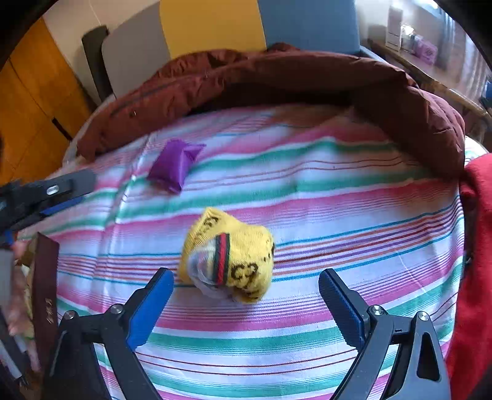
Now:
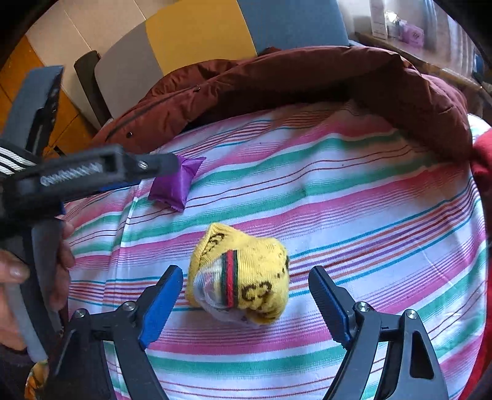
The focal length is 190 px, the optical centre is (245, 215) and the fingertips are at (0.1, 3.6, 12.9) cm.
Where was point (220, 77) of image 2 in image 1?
[228, 69]
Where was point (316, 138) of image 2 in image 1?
[313, 139]
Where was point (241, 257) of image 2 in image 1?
[233, 240]
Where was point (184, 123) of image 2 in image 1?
[188, 109]
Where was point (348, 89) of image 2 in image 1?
[350, 96]
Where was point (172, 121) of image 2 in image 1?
[176, 106]
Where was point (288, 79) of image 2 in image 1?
[294, 80]
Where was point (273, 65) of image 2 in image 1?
[281, 64]
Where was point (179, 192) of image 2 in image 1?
[177, 175]
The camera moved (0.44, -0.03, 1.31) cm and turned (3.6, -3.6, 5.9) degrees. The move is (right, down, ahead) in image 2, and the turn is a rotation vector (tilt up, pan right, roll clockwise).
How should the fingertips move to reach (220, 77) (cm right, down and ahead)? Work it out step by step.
In image 1: (228, 69)
Lens distortion: too large to triangulate
Depth: about 20.0 cm
Right of the camera: about -3.3 cm
Down from the camera: about -18.3 cm
From the fingertips = (right, down, depth) - fingertips = (-3.3, -18.3, 20.0) - (0.1, 3.6, 12.9) = (-3.4, -21.9, 7.1) cm
Between the fingers? no
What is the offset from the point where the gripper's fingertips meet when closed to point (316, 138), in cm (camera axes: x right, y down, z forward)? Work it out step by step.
In image 1: (313, 139)
Lens distortion: too large to triangulate
Depth: about 17.4 cm
Right of the camera: about 7.3 cm
Down from the camera: about -7.9 cm
From the fingertips = (right, down, depth) - fingertips = (7.3, -7.9, 17.4) - (0.1, 3.6, 12.9) = (7.2, -11.5, 4.5) cm
Between the fingers? no
